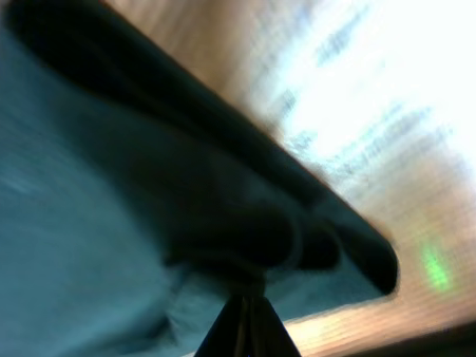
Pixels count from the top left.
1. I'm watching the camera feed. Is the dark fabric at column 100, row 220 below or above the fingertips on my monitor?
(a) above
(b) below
a
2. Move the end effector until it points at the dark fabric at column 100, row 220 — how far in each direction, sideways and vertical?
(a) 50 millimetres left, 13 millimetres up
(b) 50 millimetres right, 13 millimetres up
a
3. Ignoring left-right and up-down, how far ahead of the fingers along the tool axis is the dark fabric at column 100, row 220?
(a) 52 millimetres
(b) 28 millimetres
b
